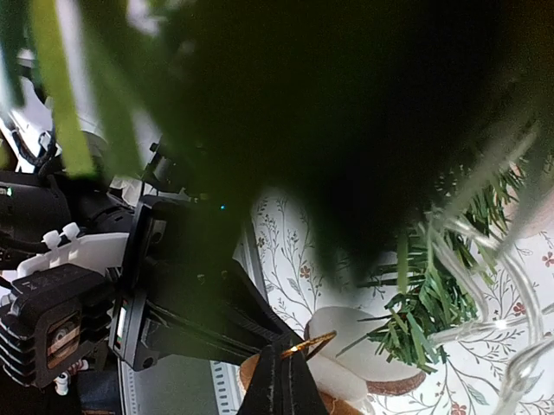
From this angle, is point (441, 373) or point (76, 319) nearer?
point (76, 319)

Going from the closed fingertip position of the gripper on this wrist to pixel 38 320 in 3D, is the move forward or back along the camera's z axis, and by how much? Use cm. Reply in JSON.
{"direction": "back", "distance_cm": 2.9}

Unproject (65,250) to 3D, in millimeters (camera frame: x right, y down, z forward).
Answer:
(-90, 19, 102)

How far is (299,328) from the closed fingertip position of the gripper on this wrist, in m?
0.254

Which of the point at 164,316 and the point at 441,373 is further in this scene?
the point at 441,373

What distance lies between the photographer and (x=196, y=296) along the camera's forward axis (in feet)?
0.434

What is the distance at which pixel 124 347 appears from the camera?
0.137 m

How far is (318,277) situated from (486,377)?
0.214 metres

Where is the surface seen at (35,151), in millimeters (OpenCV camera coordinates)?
(-234, -52, 215)

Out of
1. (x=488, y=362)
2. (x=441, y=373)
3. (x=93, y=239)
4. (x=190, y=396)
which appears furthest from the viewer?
(x=190, y=396)

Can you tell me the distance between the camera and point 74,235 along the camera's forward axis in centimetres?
10.8

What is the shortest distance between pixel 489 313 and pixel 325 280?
7.22 inches

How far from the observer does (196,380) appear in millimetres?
416

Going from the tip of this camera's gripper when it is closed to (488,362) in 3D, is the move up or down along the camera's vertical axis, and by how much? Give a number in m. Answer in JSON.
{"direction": "down", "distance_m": 0.082}

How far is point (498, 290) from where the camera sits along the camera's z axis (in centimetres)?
20.1

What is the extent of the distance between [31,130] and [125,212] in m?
0.171

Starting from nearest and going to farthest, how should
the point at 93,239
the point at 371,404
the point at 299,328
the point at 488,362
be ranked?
the point at 93,239
the point at 488,362
the point at 371,404
the point at 299,328

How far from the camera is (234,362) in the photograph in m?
0.126

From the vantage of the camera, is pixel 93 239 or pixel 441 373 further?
pixel 441 373

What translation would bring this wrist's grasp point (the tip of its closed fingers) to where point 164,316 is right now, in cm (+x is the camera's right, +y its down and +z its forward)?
(-5.7, 0.2, 3.6)

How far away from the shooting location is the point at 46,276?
8.3cm

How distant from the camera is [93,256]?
121 millimetres

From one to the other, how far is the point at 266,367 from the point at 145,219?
102 millimetres

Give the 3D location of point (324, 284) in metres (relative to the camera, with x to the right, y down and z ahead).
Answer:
(0.053, 0.091, 0.329)

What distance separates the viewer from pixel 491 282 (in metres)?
0.208

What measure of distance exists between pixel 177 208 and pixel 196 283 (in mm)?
42

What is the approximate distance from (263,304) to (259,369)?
8.3cm
